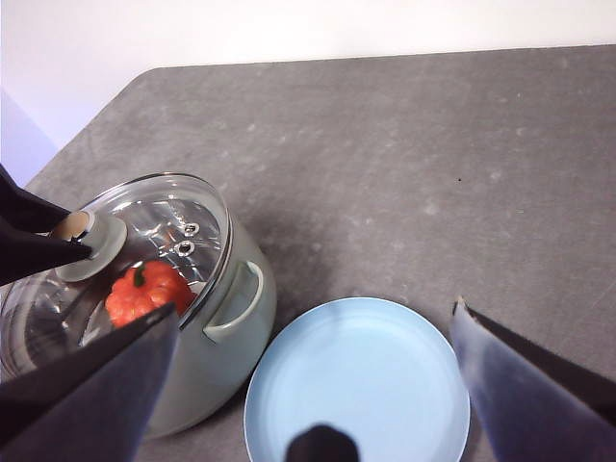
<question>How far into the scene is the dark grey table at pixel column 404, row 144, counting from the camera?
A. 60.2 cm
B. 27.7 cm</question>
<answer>A. 60.2 cm</answer>
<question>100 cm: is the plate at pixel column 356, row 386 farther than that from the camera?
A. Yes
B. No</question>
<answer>B. No</answer>
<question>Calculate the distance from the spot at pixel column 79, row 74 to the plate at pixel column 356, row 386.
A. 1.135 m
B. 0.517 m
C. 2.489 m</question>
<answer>A. 1.135 m</answer>
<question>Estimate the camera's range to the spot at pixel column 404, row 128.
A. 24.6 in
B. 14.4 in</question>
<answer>A. 24.6 in</answer>
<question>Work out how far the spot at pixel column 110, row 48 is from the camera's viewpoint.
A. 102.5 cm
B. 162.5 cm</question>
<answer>A. 102.5 cm</answer>
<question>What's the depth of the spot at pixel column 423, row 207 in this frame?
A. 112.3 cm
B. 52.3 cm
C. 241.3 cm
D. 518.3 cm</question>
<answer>B. 52.3 cm</answer>
